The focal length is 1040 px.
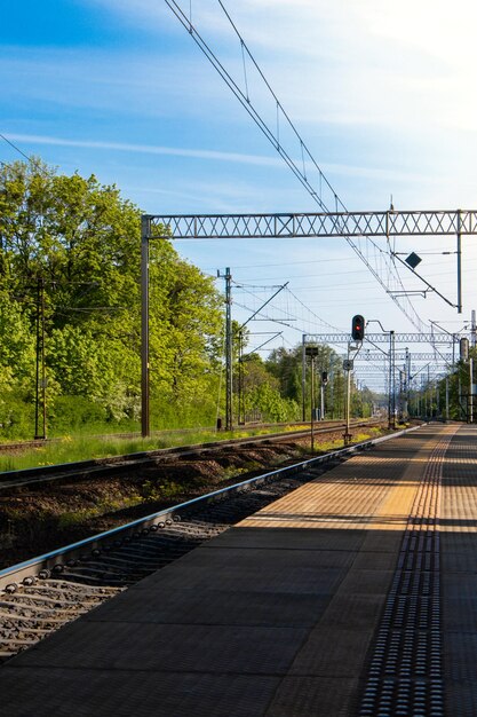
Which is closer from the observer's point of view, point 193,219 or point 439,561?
point 439,561

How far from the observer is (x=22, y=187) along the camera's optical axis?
55188 mm

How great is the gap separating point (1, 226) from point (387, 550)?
156ft

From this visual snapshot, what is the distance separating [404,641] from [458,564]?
303 cm

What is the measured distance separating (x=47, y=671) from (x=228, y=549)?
14.7ft

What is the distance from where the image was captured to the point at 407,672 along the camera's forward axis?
511 centimetres

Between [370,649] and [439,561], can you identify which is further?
[439,561]

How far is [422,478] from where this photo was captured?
1892cm

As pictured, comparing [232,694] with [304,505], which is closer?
[232,694]

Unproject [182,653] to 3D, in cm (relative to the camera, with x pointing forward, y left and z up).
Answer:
(548, 30, -156)

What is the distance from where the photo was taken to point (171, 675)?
5055mm

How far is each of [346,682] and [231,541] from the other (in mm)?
5186

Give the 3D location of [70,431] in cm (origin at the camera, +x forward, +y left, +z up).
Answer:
(4934, 799, -345)

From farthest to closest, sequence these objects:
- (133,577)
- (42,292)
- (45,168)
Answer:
(45,168)
(42,292)
(133,577)

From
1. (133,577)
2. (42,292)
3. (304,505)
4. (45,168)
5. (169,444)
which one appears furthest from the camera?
(45,168)

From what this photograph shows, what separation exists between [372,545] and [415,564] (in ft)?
3.69

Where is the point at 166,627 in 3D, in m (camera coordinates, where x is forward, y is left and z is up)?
(6.14, 0.43, -1.59)

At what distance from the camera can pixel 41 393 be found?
4962 centimetres

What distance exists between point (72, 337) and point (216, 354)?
2641 centimetres

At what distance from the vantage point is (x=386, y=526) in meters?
11.2

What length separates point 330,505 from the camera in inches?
534

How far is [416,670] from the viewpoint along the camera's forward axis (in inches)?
203

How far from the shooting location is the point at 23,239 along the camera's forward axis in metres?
55.1
